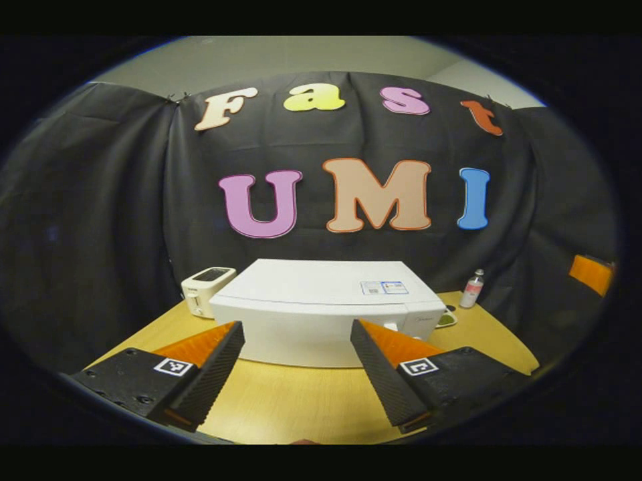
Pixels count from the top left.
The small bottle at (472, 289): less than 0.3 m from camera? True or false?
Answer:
false
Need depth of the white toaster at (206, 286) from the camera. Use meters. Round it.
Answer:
0.55 m
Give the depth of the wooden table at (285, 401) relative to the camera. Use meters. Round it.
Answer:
0.30 m
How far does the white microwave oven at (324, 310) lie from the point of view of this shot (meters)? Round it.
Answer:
0.31 m
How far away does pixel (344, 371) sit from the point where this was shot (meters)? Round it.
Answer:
0.39 m
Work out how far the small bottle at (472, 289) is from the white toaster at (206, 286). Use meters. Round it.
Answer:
0.88 m
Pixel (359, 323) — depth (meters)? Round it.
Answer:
0.15 m
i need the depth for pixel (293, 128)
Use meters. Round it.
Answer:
0.66 m
